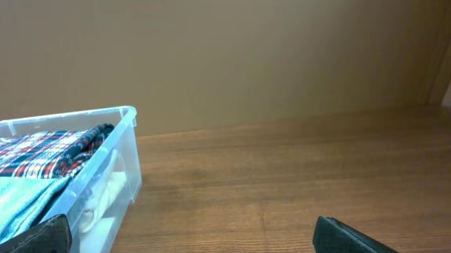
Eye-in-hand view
Operator: Is the tool tip left of the container at (112, 166)? Yes or no?
Robot: no
Operator: Distance, please: fingertips to the plaid cloth at (47, 155). I need it in m.
Robot: Distance is 0.294 m.
Operator: Along the gripper's pointing direction, how far is the fingertip plane from the container at (112, 166) (m)?
Robot: That'd be 0.207 m.
